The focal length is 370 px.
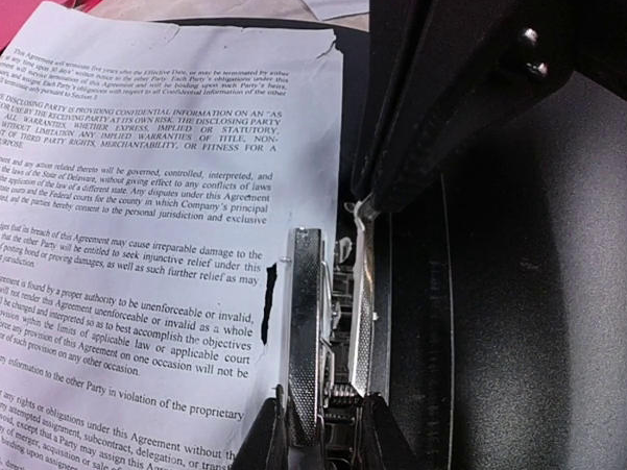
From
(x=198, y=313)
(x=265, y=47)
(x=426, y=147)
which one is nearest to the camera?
(x=426, y=147)

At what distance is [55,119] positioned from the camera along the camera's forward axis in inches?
5.39

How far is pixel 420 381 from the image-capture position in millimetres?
102

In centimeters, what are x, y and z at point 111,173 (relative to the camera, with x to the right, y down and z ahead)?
(-8.2, -2.5, 13.1)

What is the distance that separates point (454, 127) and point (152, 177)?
10.9 cm

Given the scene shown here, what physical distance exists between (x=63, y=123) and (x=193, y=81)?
2.60 inches

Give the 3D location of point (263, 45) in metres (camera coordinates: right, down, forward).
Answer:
(-0.025, -0.092, 0.159)

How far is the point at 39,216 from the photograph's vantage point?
0.120 metres

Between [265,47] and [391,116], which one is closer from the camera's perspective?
[391,116]

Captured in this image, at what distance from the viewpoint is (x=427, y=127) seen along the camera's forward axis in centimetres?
8.3

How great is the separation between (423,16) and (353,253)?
2.91 inches

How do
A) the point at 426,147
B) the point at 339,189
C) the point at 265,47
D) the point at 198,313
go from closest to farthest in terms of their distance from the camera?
1. the point at 426,147
2. the point at 198,313
3. the point at 339,189
4. the point at 265,47

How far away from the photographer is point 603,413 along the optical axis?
0.093 meters

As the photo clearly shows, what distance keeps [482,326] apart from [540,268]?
36mm

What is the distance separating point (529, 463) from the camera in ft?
0.289

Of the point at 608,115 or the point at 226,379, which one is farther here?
the point at 608,115

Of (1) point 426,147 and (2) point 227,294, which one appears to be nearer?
(1) point 426,147

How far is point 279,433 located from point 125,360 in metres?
0.059

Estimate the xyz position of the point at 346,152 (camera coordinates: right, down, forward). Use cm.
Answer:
(1.3, -3.2, 13.6)

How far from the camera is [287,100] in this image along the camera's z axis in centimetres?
14.7

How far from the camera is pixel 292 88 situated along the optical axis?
150mm

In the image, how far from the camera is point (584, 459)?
86 millimetres

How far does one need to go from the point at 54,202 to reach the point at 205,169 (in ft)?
0.219
